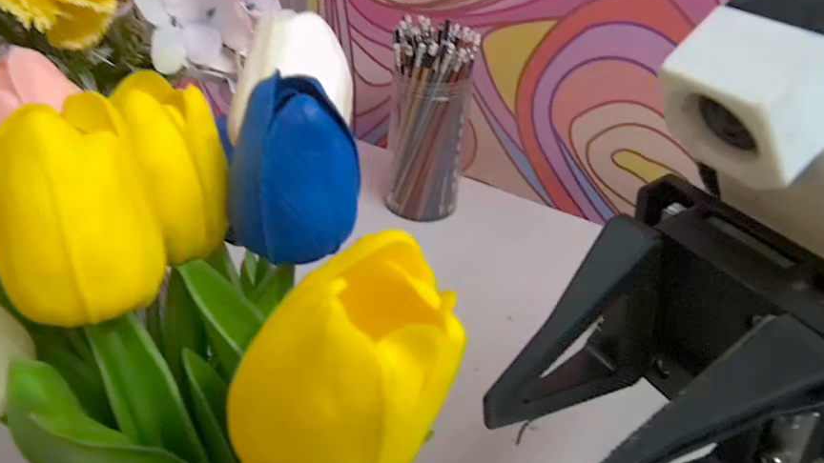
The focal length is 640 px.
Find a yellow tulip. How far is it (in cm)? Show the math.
Position in the image: (345, 376)
Opposite edges: (269, 317), (430, 428)
Size in the image = √((430 − 269)² + (428 − 317)²) = 196 px
Real size ≈ 2.7 cm
Depth = focal length × real size / size in the image = 640 × 2.7 / 196 = 8.8 cm
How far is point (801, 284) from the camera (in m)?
0.189
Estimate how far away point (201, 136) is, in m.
0.157
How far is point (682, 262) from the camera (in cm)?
21.5
